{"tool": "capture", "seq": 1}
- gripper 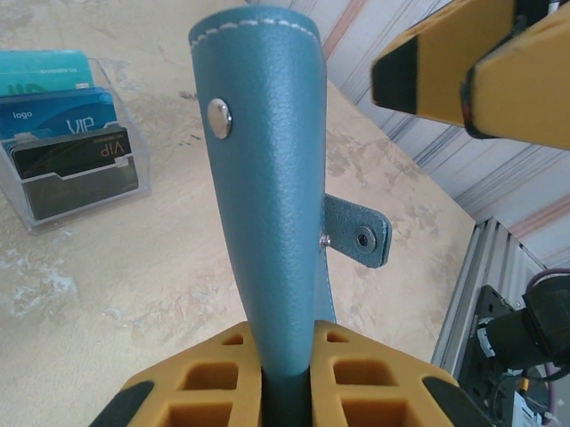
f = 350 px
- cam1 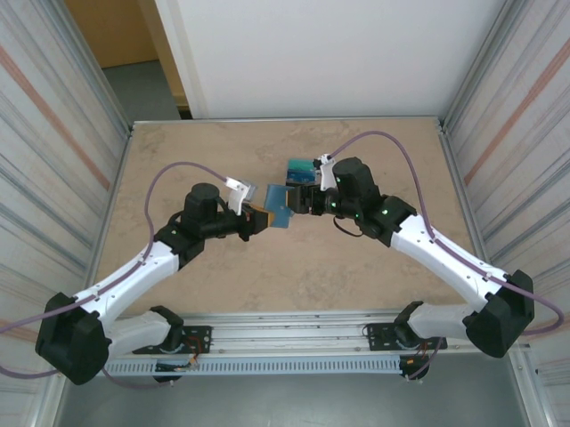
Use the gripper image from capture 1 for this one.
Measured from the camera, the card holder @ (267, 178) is 5.6 centimeters away.
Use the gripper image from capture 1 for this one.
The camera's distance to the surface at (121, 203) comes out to 31.7 centimeters.
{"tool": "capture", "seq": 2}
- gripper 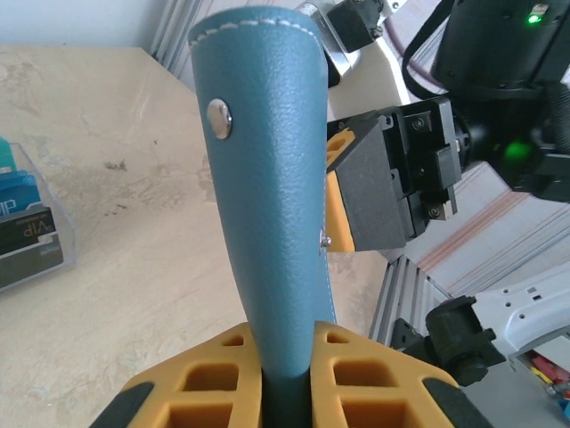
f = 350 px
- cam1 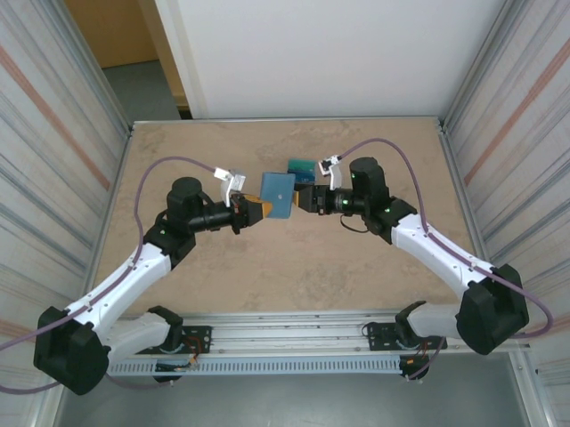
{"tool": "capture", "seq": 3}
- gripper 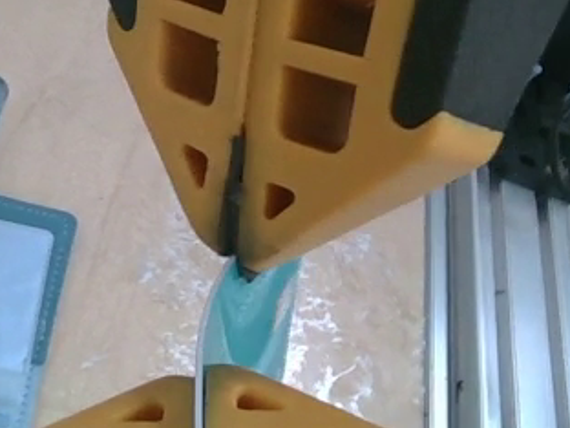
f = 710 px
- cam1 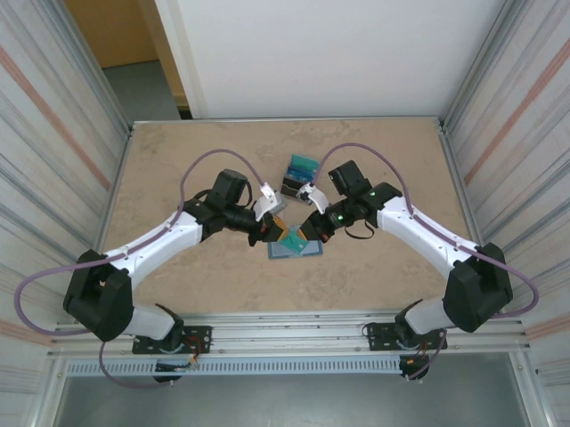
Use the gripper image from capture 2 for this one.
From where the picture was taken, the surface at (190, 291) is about 40.6 centimeters away.
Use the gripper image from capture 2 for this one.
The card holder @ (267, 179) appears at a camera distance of 5.5 centimeters.
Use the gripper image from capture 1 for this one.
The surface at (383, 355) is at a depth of 7.1 centimeters.
